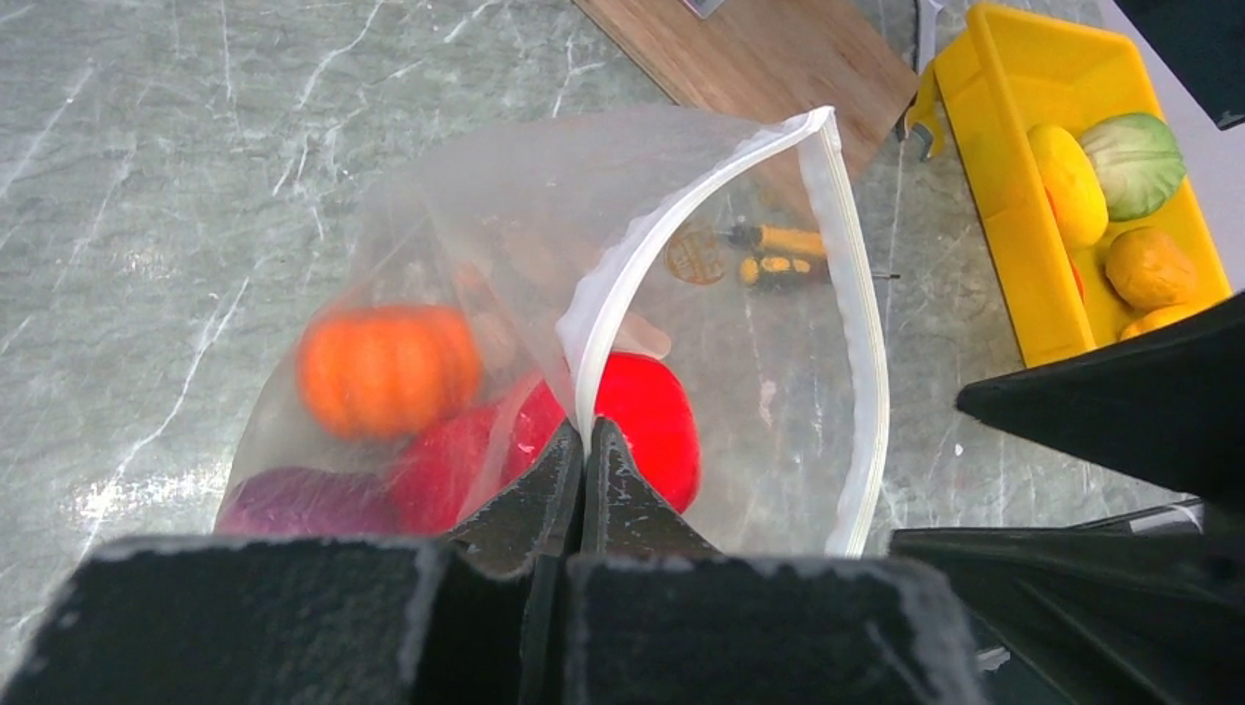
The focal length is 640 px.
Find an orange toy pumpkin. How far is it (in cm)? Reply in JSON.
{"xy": [386, 366], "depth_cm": 27.0}
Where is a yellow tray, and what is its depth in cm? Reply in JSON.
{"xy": [1031, 69], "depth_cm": 63.9}
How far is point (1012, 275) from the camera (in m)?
0.537
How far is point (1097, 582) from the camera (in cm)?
14.8
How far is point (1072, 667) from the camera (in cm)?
16.3
